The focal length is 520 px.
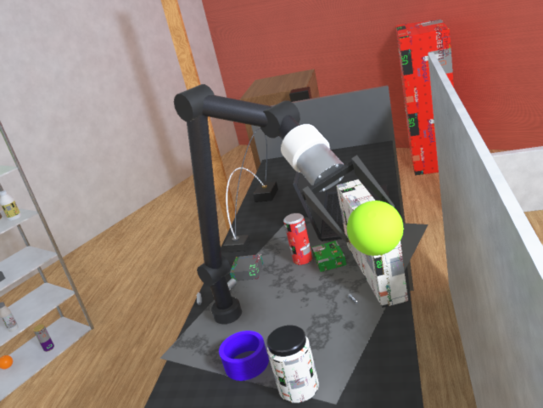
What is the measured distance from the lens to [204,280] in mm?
1193

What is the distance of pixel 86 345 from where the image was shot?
2547mm

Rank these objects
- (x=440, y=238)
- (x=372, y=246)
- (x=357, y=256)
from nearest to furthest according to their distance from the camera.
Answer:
(x=372, y=246) → (x=357, y=256) → (x=440, y=238)

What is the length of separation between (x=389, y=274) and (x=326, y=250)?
27.3 centimetres

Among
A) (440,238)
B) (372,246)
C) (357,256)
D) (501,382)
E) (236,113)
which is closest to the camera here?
(372,246)

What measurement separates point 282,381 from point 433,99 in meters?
1.322

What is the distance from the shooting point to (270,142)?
2.159 meters

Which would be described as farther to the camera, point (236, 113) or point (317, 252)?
point (317, 252)

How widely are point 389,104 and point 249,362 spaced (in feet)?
4.267

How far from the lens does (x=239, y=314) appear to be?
1234 millimetres

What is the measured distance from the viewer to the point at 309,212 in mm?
1441

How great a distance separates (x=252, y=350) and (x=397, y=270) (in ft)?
1.174

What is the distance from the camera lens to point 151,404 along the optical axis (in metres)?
1.046

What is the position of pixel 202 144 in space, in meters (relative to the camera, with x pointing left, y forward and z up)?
(0.132, 0.988, 0.112)

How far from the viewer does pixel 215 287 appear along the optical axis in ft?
3.926

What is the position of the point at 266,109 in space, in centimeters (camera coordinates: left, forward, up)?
(0.9, 94.9, 17.3)

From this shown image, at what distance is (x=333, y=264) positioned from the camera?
4.373ft

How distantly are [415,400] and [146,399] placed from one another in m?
1.501

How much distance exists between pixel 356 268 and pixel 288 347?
0.451 metres

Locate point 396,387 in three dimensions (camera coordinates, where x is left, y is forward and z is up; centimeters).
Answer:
(-22.9, 94.8, -33.4)

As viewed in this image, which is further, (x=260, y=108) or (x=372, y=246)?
(x=260, y=108)

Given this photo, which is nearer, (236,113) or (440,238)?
(236,113)

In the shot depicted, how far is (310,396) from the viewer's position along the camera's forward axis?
0.960 meters
